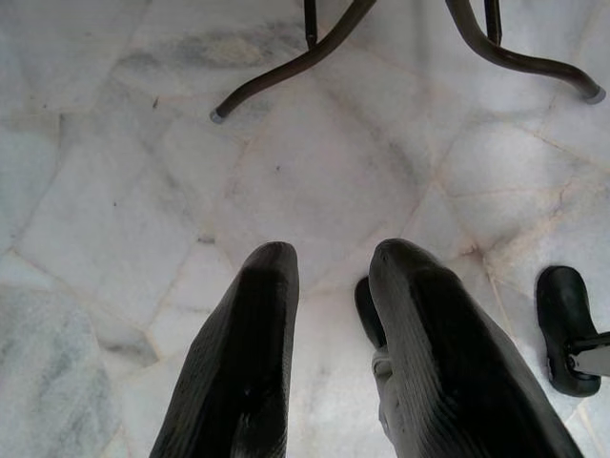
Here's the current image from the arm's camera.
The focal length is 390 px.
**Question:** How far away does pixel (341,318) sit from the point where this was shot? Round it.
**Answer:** Roughly 65 cm

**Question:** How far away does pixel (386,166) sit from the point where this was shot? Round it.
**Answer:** Roughly 66 cm

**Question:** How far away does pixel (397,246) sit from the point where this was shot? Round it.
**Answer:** Roughly 9 cm

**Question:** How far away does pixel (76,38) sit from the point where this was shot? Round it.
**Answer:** Roughly 81 cm

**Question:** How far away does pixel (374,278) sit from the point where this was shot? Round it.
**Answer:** Roughly 10 cm

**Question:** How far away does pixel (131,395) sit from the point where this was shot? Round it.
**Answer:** Roughly 70 cm

